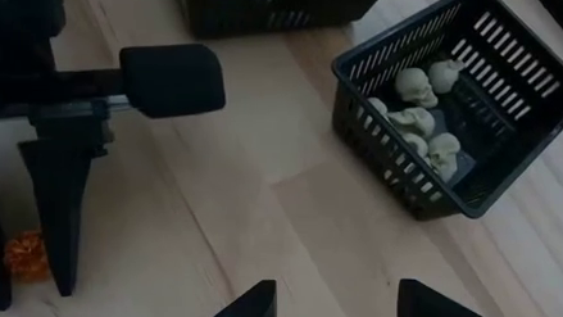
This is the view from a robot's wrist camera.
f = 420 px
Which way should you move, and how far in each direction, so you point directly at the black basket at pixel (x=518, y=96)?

right by 14.7 centimeters; up by 3.4 centimeters

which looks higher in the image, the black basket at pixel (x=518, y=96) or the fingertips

the black basket at pixel (x=518, y=96)

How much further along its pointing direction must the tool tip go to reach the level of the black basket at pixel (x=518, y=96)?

approx. 21.9 centimeters

